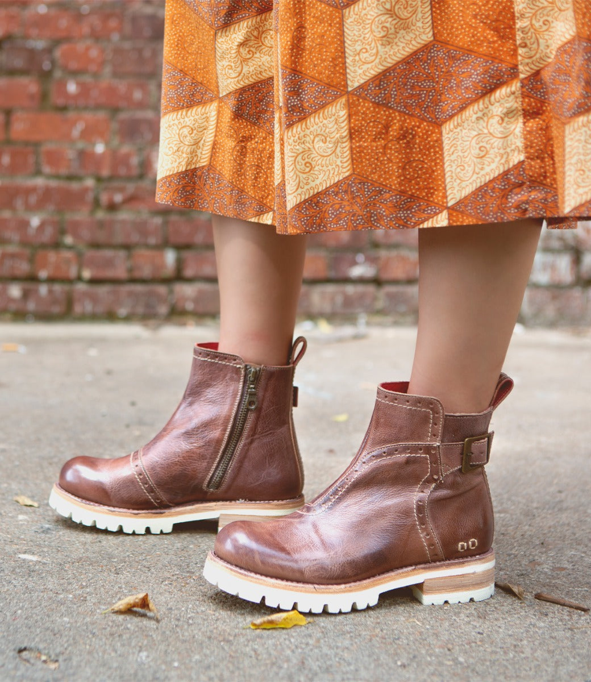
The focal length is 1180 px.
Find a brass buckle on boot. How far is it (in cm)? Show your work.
Position in the image: (470, 453)
Edges: (462, 473), (491, 432)
Apparent span = √((491 - 462)² + (473 - 432)²) = 50 px
Actual span ≈ 4.9 cm
Depth = focal length × actual span / apparent span = 1180 × 4.9 / 50 = 115.6 cm
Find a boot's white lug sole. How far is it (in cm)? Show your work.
Position in the image: (362, 590)
Edges: (205, 578), (494, 582)
Apparent span = √((494 - 205)² + (582 - 578)²) = 289 px
Actual span ≈ 28.1 cm
Depth = focal length × actual span / apparent span = 1180 × 28.1 / 289 = 114.7 cm
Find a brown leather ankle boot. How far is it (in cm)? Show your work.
Position in the image: (378, 519)
Edges: (239, 595), (512, 385)
Apparent span = √((512 - 239)² + (595 - 385)²) = 344 px
Actual span ≈ 33.9 cm
Depth = focal length × actual span / apparent span = 1180 × 33.9 / 344 = 116.3 cm
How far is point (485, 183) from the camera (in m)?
1.065
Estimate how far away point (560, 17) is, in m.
1.050
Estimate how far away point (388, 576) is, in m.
1.163
